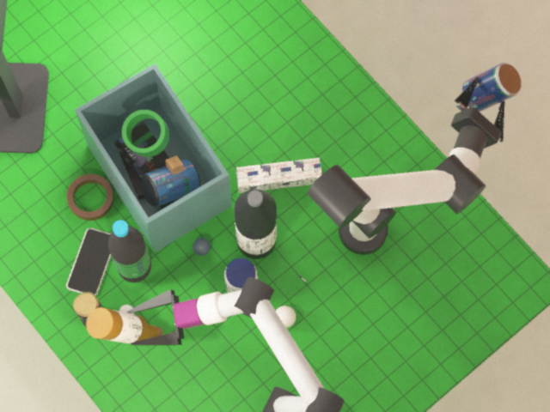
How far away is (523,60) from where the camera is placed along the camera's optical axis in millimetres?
3961

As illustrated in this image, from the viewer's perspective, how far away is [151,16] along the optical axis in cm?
319.2

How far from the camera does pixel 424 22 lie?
4.00 metres

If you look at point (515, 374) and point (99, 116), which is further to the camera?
point (515, 374)

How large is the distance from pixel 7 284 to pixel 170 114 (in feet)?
1.72

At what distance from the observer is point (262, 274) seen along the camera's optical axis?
300.5cm

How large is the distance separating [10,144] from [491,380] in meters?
1.46

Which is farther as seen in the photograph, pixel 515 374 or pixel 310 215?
pixel 515 374

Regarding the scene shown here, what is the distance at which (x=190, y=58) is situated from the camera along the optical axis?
10.368ft

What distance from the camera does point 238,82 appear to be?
10.310 feet

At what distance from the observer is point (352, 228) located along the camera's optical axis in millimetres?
2958

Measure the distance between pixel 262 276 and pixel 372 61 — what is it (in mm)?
1159

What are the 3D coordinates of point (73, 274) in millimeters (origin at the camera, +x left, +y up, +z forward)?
(444, -151, 2994)

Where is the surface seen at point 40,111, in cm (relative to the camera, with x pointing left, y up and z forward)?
(53.6, 21.7, 310.8)

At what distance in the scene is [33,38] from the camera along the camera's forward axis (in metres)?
3.17

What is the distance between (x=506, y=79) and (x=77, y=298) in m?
1.00

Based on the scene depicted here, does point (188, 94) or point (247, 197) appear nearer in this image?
point (247, 197)

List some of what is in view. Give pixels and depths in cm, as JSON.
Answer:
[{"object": "bottle", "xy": [255, 223], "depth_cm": 278.2}, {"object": "phone", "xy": [90, 263], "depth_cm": 300.2}]
